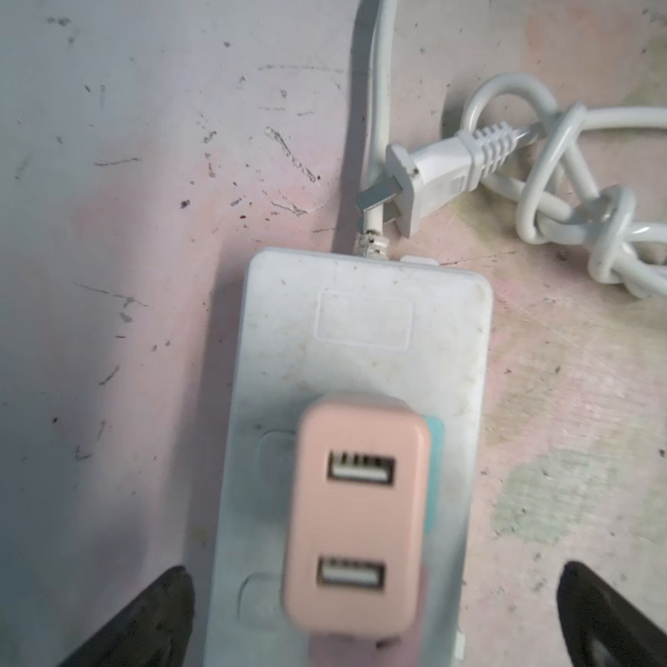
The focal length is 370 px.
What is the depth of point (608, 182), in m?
0.14
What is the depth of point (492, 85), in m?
0.13
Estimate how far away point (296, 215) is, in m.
0.14
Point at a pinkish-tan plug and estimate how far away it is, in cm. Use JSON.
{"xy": [354, 520], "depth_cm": 7.0}
